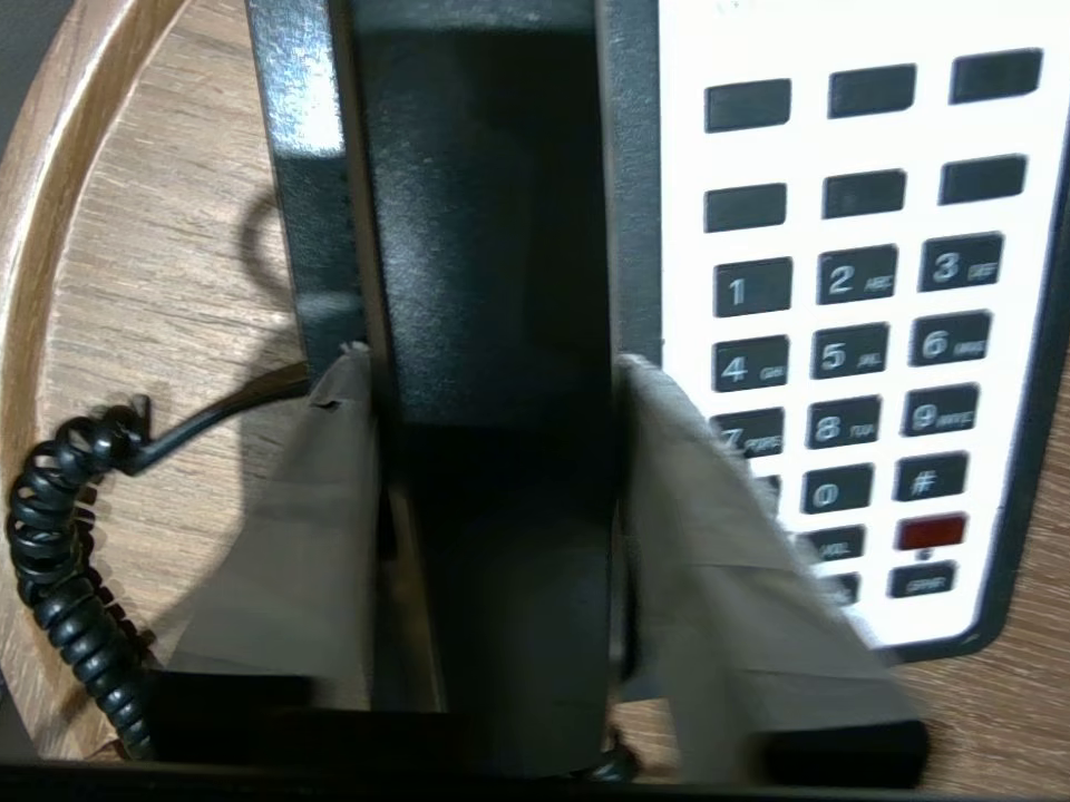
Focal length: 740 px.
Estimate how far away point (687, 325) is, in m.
0.156
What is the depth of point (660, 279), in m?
0.153
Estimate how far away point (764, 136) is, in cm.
14.6
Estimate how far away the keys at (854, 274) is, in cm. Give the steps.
True size ≈ 1.6 cm
Endpoints: (820, 279), (895, 270)
Apparent size = √((895 − 820)² + (279 − 270)²) = 76 px
Depth = focal length × true size / apparent size = 740 × 1.6 / 76 = 15.6 cm
